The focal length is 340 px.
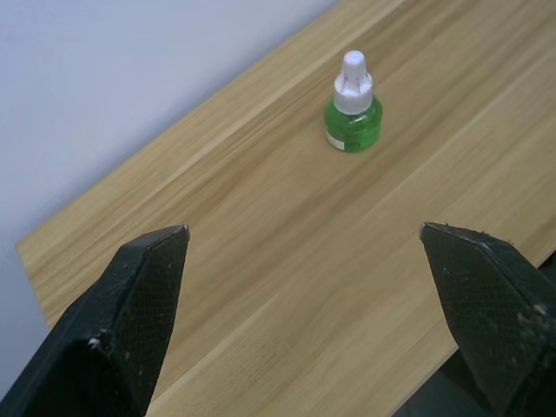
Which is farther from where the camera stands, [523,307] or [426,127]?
[426,127]

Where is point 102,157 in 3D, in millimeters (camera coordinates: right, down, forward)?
(-162, -47, 313)

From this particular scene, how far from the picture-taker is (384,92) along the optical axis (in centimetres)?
30.4

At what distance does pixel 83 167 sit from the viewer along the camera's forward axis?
308mm

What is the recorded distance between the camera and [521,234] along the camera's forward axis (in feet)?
0.752

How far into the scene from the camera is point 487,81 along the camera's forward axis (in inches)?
11.27

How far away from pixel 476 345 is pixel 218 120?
0.303 m

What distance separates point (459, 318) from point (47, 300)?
32.5 cm

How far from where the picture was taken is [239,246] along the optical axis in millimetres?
270

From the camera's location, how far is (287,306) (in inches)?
9.51

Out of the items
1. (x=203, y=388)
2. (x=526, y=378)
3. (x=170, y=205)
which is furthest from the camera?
(x=170, y=205)

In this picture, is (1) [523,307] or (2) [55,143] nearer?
(1) [523,307]

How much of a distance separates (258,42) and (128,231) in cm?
22.0

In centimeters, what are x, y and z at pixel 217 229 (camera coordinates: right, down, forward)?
(-5.0, 1.7, 28.1)

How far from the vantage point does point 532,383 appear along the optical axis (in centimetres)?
6.0

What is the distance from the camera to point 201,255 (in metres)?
0.274

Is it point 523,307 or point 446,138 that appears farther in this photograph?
point 446,138

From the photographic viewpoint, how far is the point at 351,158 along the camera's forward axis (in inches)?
11.05

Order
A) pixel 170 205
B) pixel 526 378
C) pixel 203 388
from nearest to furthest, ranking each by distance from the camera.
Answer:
pixel 526 378
pixel 203 388
pixel 170 205

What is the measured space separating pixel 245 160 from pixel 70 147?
0.151 m

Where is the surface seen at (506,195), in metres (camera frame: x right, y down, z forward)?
(0.162, -0.010, 0.242)

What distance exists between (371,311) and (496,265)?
0.556ft

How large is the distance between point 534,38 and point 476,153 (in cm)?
13.1
